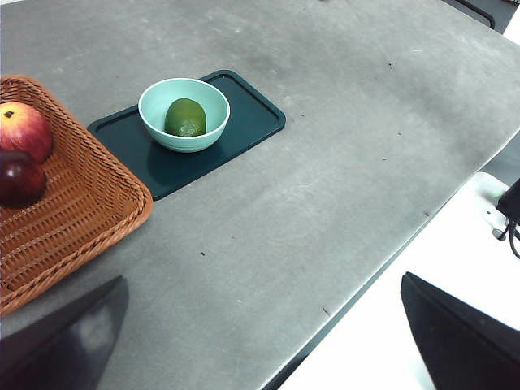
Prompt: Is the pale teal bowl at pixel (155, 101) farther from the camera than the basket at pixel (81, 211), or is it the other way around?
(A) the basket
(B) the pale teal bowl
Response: (B)

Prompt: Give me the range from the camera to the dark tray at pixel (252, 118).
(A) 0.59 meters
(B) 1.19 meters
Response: (A)

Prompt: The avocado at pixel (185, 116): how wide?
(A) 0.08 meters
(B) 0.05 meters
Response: (B)

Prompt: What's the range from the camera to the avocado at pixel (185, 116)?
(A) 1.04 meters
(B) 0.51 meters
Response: (B)

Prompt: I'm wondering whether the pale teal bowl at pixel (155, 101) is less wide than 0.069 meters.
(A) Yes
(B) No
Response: (B)

